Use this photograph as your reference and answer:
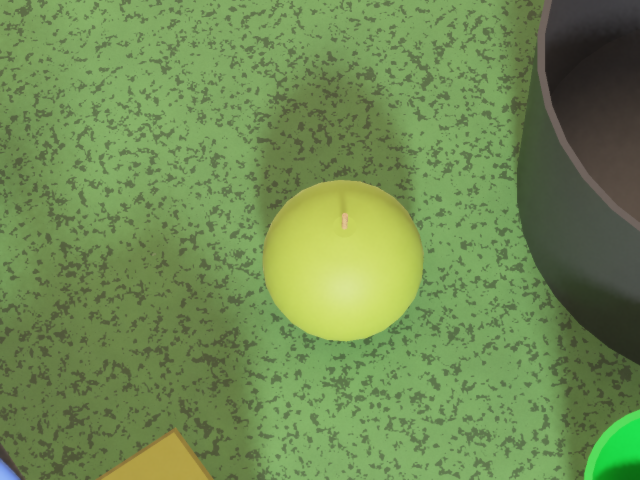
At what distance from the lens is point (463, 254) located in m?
0.888

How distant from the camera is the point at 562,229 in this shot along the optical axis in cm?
82.8

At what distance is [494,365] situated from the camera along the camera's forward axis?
864mm

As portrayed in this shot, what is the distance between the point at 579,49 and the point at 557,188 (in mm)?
128

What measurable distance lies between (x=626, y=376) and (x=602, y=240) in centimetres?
9.2

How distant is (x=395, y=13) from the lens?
3.102ft

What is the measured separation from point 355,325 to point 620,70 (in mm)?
198

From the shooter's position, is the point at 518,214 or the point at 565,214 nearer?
the point at 565,214

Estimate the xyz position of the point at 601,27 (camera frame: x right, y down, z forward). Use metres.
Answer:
(0.131, -0.099, 0.915)

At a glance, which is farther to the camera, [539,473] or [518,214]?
[518,214]

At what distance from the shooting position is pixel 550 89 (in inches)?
35.98

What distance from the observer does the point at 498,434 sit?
850 mm

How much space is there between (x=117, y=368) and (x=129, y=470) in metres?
0.127

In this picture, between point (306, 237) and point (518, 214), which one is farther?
point (518, 214)

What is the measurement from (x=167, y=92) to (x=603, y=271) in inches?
9.20

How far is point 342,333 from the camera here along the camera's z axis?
0.835 m

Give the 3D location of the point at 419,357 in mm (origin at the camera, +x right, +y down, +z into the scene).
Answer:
(44, 52, 866)

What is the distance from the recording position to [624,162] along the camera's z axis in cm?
90.6

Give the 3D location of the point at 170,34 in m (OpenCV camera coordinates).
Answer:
(-0.071, -0.098, 0.939)

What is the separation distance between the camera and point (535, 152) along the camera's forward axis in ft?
2.719

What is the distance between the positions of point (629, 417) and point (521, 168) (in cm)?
16.5
